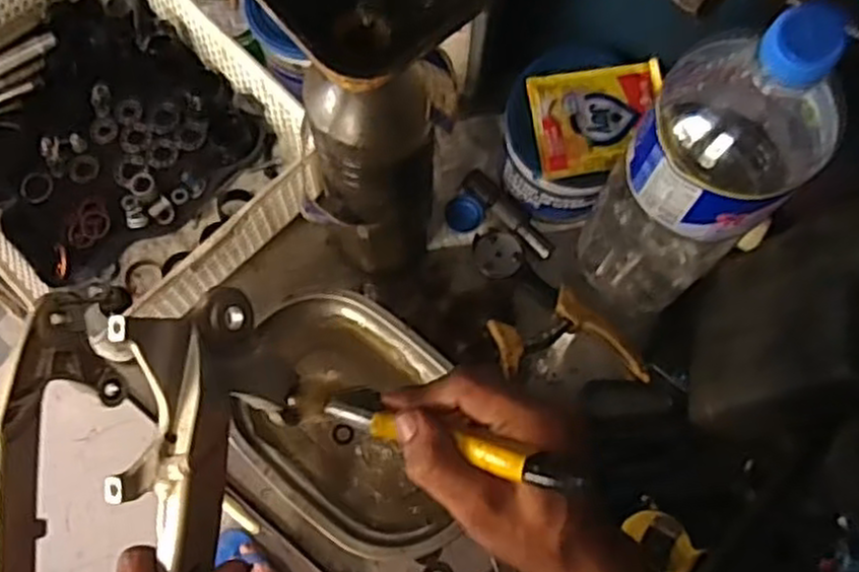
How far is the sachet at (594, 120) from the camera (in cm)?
54.3
